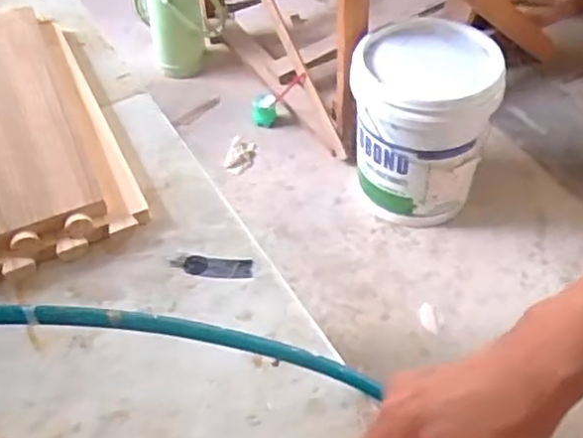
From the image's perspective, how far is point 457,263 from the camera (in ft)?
4.940

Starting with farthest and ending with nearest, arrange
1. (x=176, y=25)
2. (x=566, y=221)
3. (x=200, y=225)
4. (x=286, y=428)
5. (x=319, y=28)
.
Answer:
(x=319, y=28) → (x=176, y=25) → (x=566, y=221) → (x=200, y=225) → (x=286, y=428)

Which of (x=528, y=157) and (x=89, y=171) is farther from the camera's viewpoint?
(x=528, y=157)

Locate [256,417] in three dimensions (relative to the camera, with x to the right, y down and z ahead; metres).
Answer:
(-0.022, 0.124, 0.447)

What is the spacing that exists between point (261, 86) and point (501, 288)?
2.695 feet

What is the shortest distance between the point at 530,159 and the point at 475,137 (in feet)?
1.333

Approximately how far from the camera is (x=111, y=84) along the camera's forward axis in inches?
26.71

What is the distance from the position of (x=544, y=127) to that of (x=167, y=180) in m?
1.424

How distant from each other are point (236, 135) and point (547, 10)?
3.077 feet

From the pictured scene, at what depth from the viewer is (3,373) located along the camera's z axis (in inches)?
18.66

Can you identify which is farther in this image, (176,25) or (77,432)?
(176,25)

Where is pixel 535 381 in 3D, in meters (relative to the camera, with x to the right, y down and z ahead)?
(0.115, 0.076, 0.332)

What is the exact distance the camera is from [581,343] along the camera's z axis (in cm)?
33.1

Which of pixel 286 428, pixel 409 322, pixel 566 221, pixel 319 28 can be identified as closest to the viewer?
pixel 286 428

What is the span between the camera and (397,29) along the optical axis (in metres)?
1.485

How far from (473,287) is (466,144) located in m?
0.296

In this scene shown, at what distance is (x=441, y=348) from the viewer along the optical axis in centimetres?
138.4

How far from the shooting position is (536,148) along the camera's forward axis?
174.9 cm

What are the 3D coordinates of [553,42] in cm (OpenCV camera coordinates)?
(74.7, -50.2, 196.1)

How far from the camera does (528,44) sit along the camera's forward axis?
74.95 inches

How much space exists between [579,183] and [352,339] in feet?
2.433

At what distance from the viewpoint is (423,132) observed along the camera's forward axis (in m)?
1.371
